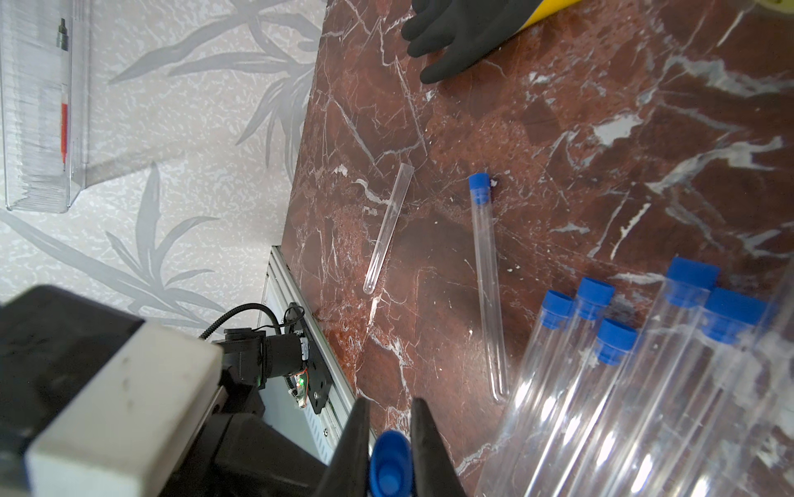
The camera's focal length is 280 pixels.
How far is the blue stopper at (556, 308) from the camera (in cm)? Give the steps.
Real size ≈ 2.2 cm
Opposite edges: (549, 328), (562, 293)
Size in the image = √((562 - 549)² + (328 - 293)²) = 37 px
Depth = focal length · real size / size in the image = 280 · 2.2 / 37 = 16.6 cm
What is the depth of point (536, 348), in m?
0.186
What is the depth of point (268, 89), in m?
0.574
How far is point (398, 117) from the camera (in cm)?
32.3
